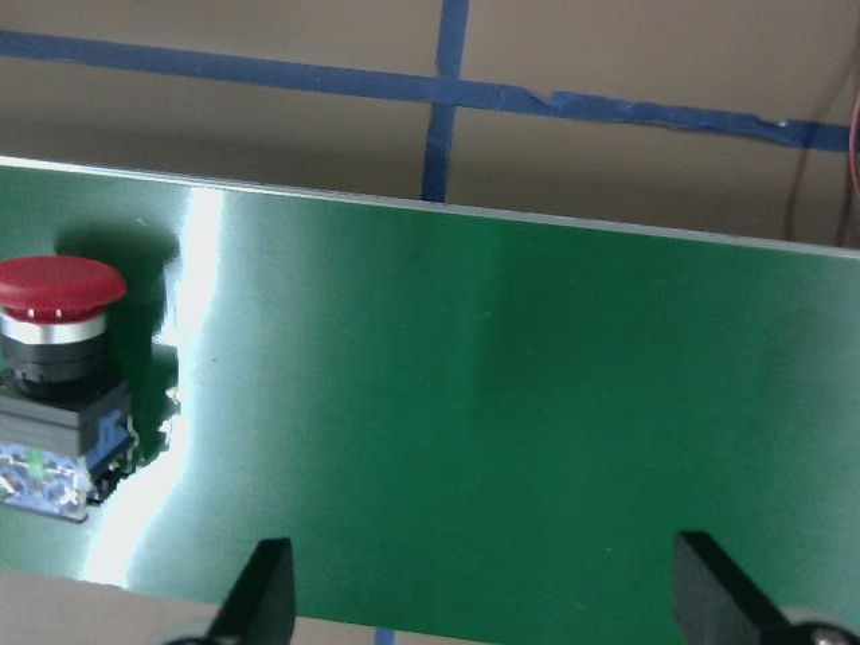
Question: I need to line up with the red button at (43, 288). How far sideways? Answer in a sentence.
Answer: Measured sideways from the fingers, the position of the red button at (43, 288) is 125 millimetres left.

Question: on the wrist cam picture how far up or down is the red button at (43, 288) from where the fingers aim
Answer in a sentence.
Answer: According to the wrist camera, the red button at (43, 288) sits relative to the claw's center line at 65 millimetres up.

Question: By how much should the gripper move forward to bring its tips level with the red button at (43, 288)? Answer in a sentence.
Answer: In the pointing direction, the distance still to close between the jaws and the red button at (43, 288) is 27 millimetres.

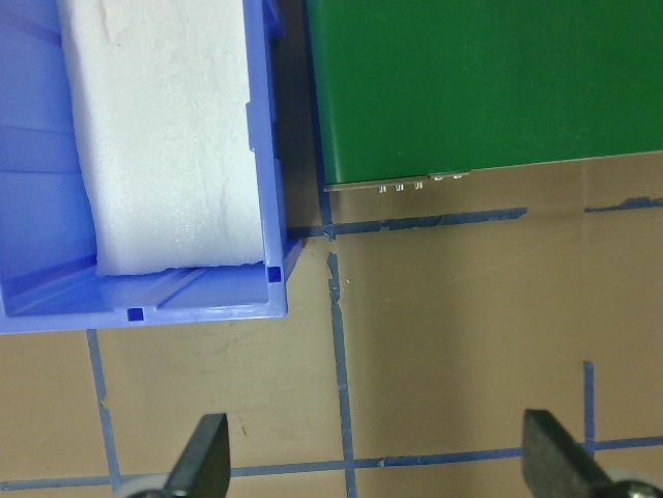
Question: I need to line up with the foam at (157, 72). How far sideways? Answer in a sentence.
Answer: Measured sideways from the fingers, the position of the foam at (157, 72) is 160 millimetres left.

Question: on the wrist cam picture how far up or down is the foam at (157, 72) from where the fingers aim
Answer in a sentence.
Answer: According to the wrist camera, the foam at (157, 72) sits relative to the claw's center line at 177 millimetres up.

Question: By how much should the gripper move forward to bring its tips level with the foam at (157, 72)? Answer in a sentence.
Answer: In the pointing direction, the distance still to close between the jaws and the foam at (157, 72) is 258 millimetres.

